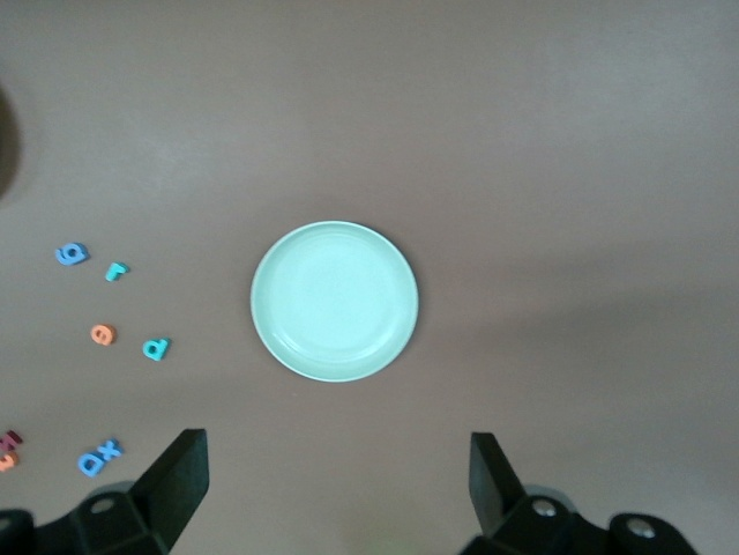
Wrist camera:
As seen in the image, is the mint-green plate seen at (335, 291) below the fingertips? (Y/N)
N
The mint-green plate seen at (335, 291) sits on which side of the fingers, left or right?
left
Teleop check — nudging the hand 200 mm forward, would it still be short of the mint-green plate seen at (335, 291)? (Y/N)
Y
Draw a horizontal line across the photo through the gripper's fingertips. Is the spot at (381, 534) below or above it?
below
